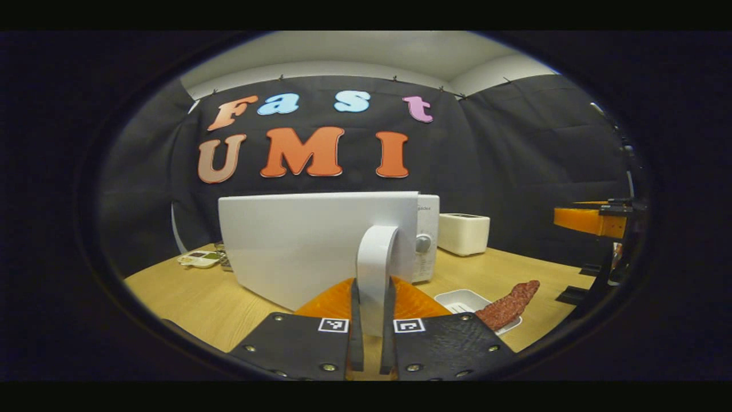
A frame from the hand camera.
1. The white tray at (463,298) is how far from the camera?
Approx. 26.5 centimetres
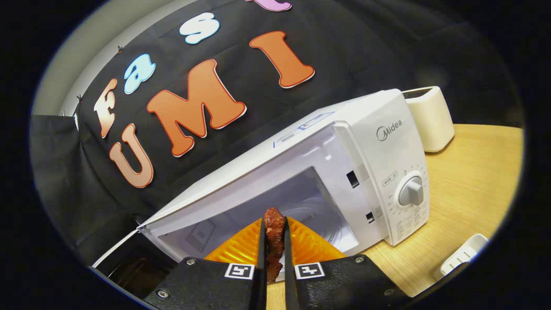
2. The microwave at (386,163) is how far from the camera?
Approx. 12.8 centimetres
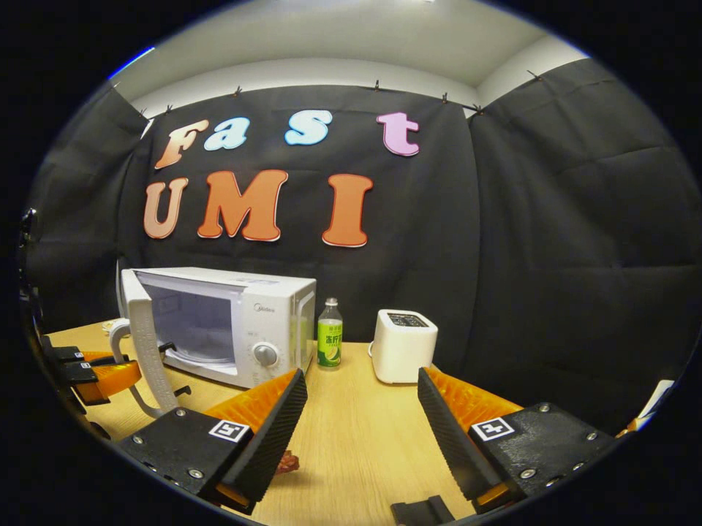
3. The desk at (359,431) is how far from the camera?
Approx. 28.1 centimetres
